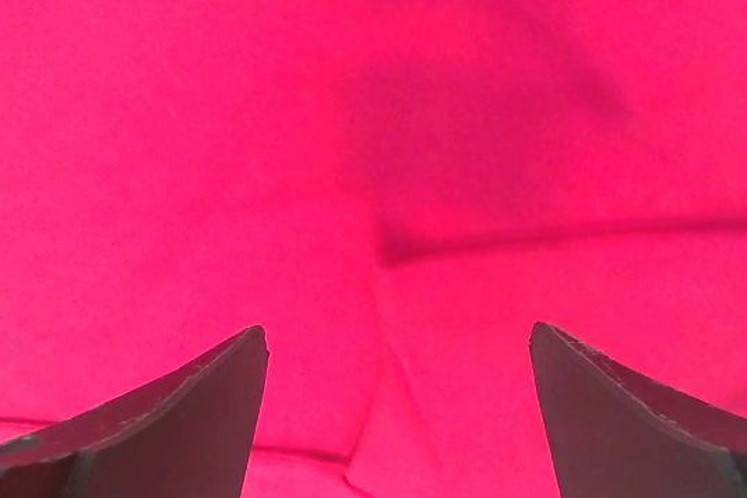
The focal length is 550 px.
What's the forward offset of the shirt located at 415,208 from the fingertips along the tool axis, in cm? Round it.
7 cm.

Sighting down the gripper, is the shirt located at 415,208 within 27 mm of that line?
yes

